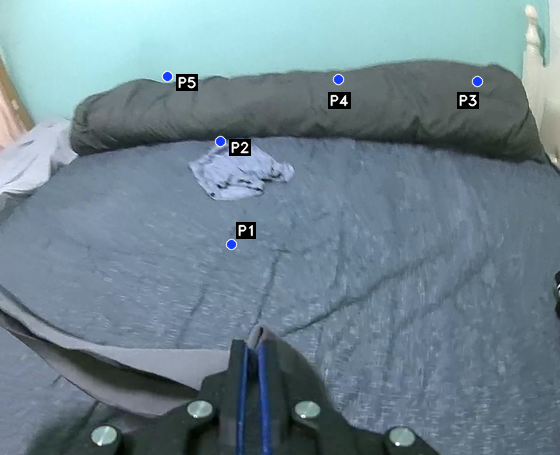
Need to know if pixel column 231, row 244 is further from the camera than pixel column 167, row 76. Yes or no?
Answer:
no
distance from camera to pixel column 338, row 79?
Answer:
82.3 centimeters
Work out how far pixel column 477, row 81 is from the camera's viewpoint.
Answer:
66.2 centimeters
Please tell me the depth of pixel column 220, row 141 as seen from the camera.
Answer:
92.3 centimeters
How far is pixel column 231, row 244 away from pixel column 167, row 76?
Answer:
96.5 centimeters
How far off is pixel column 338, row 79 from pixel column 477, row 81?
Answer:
41.6 centimeters
